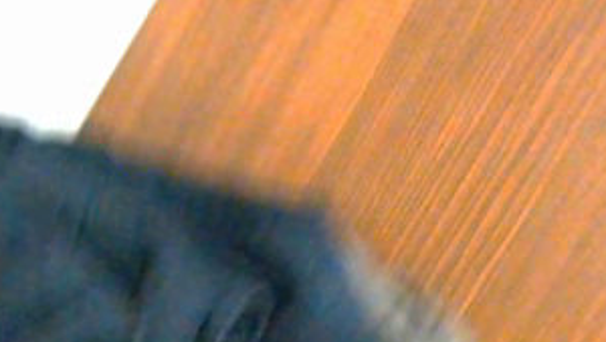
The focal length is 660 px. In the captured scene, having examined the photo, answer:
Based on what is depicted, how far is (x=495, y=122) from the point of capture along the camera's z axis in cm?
32.1

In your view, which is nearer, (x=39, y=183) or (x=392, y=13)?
(x=39, y=183)

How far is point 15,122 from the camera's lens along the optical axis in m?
0.35

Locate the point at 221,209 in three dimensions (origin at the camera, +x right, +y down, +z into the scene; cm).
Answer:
(-3.7, 1.8, 30.0)

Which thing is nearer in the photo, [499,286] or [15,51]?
[499,286]

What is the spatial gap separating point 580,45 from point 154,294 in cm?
23.0

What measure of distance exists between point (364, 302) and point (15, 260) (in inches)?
6.07

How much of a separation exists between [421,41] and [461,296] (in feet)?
0.43

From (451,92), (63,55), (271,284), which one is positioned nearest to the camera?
(271,284)

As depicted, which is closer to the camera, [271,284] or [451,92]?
[271,284]

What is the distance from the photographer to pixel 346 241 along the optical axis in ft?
1.07

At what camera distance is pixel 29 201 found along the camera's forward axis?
0.968 feet

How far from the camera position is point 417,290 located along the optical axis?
312 mm

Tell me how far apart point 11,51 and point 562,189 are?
0.28m

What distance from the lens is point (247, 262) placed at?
0.28 m

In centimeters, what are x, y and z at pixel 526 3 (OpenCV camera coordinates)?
(11.1, -8.3, 33.2)

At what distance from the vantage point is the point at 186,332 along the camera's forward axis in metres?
0.27

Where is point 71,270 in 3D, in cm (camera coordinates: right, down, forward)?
(-10.0, 4.3, 28.3)

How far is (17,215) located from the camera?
29.4cm

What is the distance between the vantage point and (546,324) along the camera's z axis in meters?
0.29

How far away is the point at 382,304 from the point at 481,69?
0.438 ft

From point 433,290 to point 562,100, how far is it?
11.0 centimetres

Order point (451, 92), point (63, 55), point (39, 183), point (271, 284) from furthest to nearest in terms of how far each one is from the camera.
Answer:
point (63, 55), point (451, 92), point (39, 183), point (271, 284)
